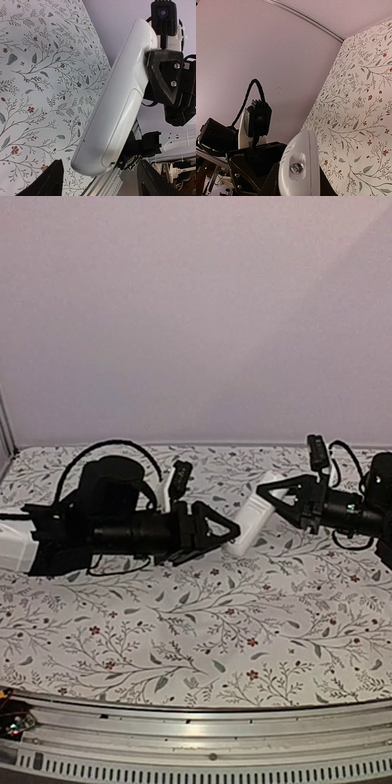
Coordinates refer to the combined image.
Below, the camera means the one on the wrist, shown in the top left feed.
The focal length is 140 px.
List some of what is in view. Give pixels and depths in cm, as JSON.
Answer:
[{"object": "remote", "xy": [117, 94], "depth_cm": 9.3}]

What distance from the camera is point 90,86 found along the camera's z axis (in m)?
0.455

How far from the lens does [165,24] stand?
15.3 cm

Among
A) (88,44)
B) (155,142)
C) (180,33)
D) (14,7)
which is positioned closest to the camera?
(180,33)

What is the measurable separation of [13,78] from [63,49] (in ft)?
0.633

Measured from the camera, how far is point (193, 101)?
236 millimetres

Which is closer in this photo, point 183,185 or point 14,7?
point 14,7

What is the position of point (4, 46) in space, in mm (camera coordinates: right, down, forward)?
(-197, -107, 234)

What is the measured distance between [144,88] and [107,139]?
0.174ft

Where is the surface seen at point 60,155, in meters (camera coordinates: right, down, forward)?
(-0.085, 0.130, 0.287)

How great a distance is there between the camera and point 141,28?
0.102m

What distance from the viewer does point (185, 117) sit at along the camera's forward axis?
0.254 meters

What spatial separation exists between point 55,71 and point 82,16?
35.8 cm

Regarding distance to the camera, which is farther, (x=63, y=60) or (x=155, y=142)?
(x=155, y=142)

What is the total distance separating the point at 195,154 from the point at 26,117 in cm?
77.7

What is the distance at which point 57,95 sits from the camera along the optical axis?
1.079 ft

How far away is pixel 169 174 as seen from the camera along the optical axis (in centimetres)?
106.5

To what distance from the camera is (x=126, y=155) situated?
48.6cm
